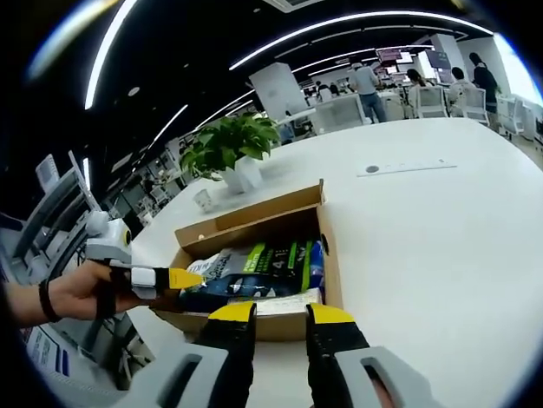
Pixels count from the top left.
Question: Is it the white pot at 245,175 or the spot at 329,260 that's farther from the camera?
A: the white pot at 245,175
B: the spot at 329,260
Answer: A

Question: What's the camera depth reading for the spot at 377,327?
A: 15 centimetres
B: 10 centimetres
C: 32 centimetres
D: 22 centimetres
Answer: A

Question: How do the spot at 298,327 and the spot at 271,70 compare, which is closer to the camera?
A: the spot at 298,327
B: the spot at 271,70
Answer: A

Question: Is the spot at 376,310 less than 40 centimetres away from where the picture was taken?
A: Yes
B: No
Answer: A

